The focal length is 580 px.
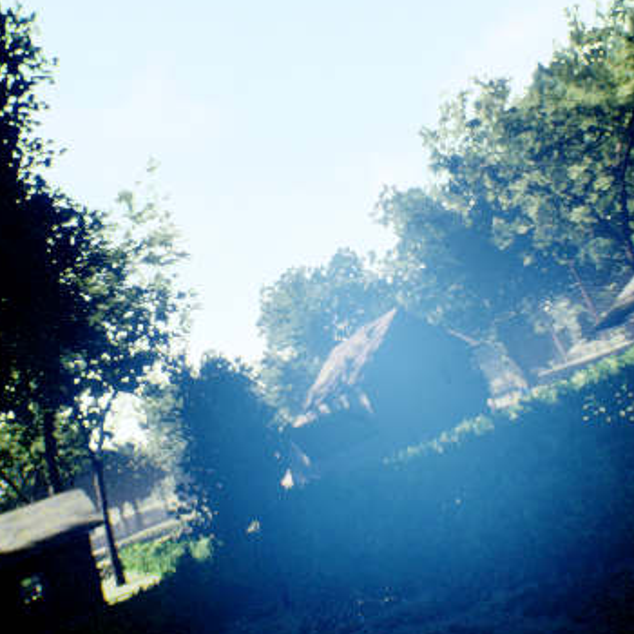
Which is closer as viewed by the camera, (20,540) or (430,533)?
(430,533)

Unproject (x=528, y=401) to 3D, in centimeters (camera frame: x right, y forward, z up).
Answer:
(1145, 3102, -451)

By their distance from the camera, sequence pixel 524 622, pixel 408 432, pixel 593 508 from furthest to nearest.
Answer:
pixel 408 432 → pixel 593 508 → pixel 524 622

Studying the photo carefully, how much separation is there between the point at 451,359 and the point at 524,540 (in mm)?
35102

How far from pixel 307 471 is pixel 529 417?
52.5 feet

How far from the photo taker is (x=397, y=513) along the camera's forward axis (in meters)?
14.1

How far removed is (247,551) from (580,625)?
790 inches

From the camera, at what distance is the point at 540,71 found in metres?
65.5

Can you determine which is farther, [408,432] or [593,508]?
[408,432]

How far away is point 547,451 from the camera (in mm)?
9625

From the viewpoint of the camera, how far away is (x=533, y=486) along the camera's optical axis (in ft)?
33.1

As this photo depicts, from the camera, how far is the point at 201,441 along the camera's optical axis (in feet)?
64.7

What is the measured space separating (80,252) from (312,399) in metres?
27.3

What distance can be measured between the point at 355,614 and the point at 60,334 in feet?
53.8

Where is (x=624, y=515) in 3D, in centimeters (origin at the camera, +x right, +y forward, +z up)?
(463, 866, -297)

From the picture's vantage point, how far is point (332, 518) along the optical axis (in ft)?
55.2

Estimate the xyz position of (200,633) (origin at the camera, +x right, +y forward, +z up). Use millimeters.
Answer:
(-3844, 20326, -10514)

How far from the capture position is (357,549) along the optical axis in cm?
1566

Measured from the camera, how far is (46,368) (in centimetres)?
2381

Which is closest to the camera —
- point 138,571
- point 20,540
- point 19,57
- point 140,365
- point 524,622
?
point 524,622

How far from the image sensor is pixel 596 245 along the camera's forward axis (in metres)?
67.7

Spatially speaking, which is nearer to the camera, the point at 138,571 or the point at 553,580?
the point at 553,580

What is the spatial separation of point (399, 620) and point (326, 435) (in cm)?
3197
